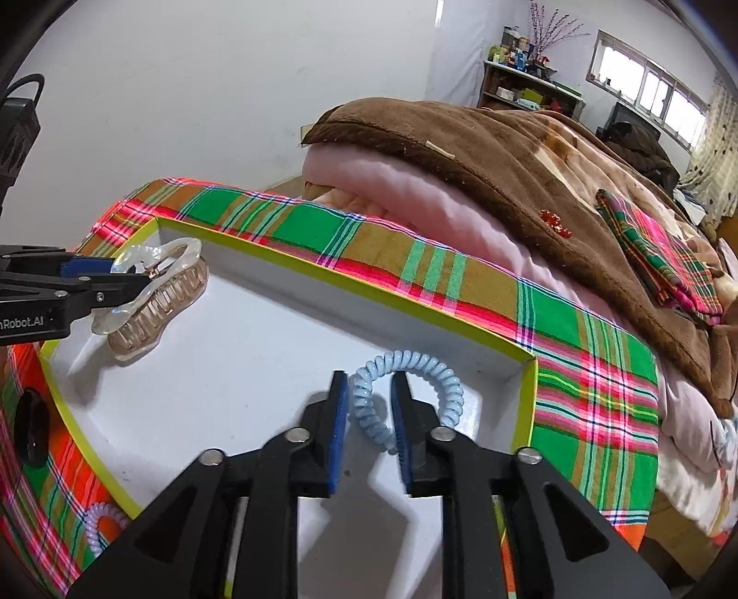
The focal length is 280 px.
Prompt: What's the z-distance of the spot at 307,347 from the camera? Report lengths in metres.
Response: 0.150m

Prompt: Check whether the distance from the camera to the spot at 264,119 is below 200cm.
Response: yes

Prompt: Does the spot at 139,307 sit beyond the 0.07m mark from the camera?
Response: yes

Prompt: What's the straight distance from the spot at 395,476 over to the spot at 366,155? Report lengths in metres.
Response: 0.339m

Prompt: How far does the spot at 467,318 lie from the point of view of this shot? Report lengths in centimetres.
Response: 16.7cm

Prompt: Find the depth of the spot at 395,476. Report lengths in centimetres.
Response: 11.3cm

